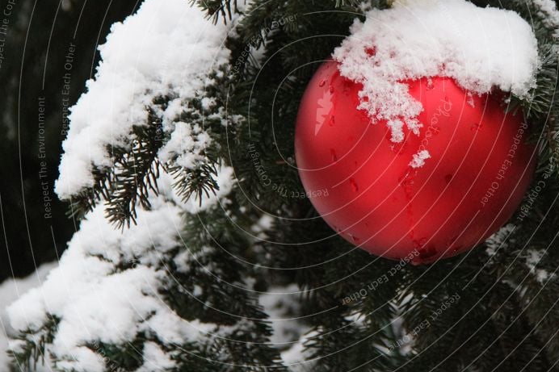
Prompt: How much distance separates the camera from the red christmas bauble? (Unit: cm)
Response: 41.6 centimeters

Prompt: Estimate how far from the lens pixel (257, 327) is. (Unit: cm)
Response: 56.7 centimeters

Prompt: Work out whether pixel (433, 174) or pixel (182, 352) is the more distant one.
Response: pixel (182, 352)

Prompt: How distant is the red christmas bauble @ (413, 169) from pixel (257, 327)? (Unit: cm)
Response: 19.1 centimeters

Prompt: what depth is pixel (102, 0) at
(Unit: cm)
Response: 59.1 centimeters

